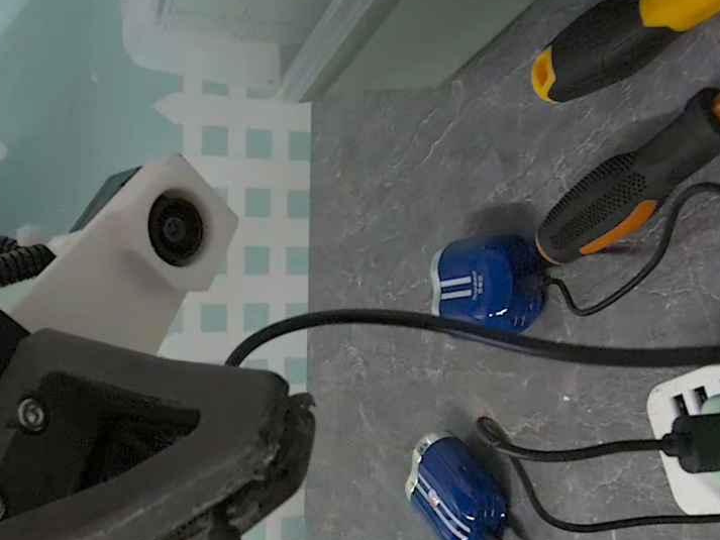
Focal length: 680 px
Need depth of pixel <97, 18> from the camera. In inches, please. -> about 27.0 in
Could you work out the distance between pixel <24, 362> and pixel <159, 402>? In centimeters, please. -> about 4.1 cm
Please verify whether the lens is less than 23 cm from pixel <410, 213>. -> no
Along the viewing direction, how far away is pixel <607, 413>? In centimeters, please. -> about 35.2 cm
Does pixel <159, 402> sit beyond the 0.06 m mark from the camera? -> yes
